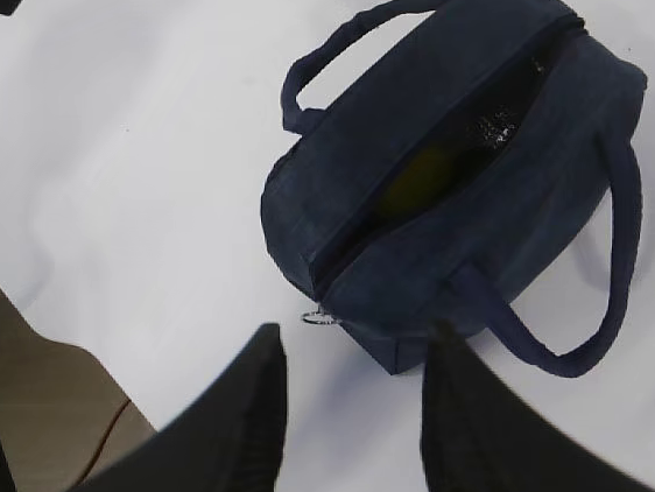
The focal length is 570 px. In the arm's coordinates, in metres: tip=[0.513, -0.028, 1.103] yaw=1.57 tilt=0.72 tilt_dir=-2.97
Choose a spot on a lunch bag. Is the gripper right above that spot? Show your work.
Lunch bag: at (424, 197)
Where the gripper would land: (406, 393)
Offset right in the image ≈ 0.019 m
Offset up in the image ≈ 0.094 m
Image right, in the arm's axes = (cos(yaw), sin(yaw)) = (cos(1.57), sin(1.57)) = (0.001, 1.000)
Image up, in the arm's axes = (-sin(yaw), cos(yaw)) = (-1.000, 0.001)
Move = offset right × image right + offset up × image up = 0.019 × (0.001, 1.000) + 0.094 × (-1.000, 0.001) = (-0.094, 0.019) m
New position = tip + move = (0.513, -0.028) + (-0.094, 0.019) = (0.419, -0.009) m
Length of the move = √((-0.094)² + 0.019²) = 0.096 m
Lined up (within 0.02 m)? 0.096 ≥ 0.02, so no
